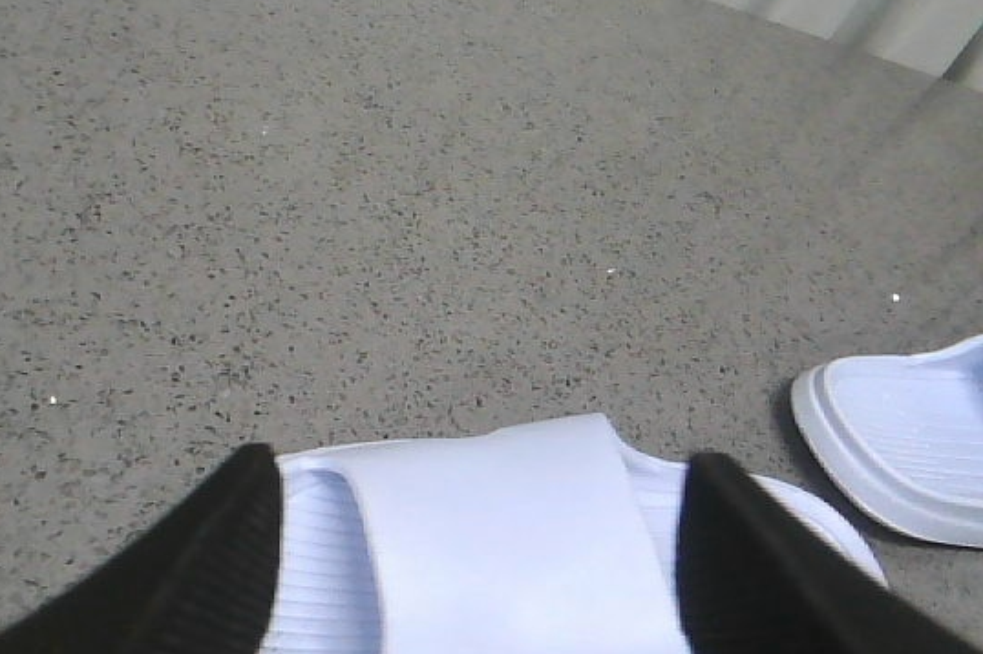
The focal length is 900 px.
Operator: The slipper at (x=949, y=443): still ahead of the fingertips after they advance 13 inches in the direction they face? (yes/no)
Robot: No.
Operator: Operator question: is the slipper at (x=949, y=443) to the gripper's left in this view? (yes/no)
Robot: No.
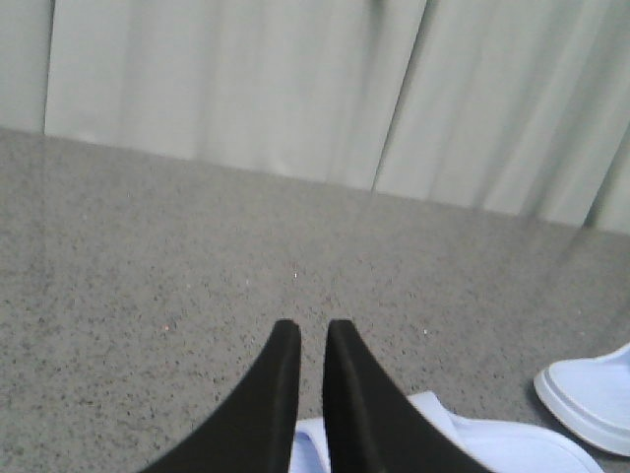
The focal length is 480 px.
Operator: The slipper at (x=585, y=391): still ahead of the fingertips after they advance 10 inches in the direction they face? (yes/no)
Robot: No.
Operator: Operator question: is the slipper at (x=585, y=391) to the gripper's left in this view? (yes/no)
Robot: No.
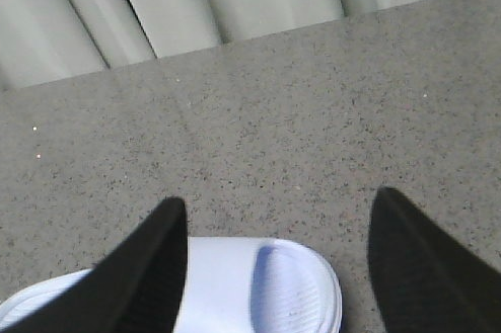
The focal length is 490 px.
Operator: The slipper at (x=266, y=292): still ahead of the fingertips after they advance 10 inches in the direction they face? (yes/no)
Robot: No.
